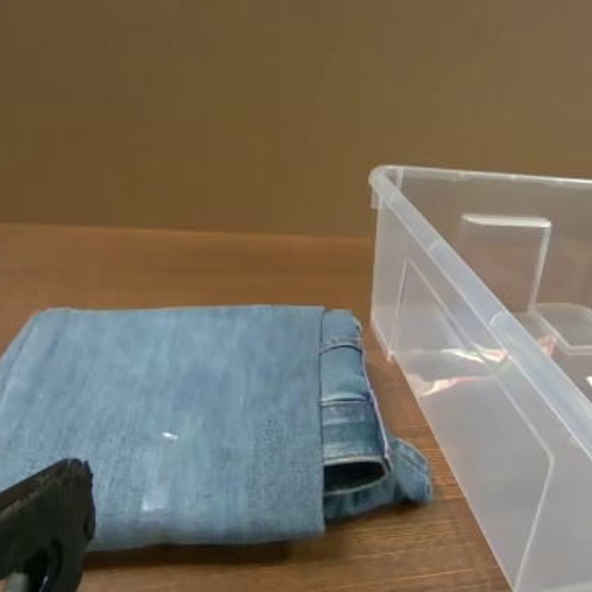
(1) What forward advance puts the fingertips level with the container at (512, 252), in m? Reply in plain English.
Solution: To be level with the container at (512, 252), the gripper must still advance 0.390 metres.
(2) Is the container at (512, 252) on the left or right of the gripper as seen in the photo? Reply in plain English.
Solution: To reach the container at (512, 252), the hand has to go right.
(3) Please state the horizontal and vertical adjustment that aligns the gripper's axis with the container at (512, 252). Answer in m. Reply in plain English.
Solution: The sideways and vertical offset from the gripper's axis to the container at (512, 252) is 0.144 metres to the right and 0.107 metres down.
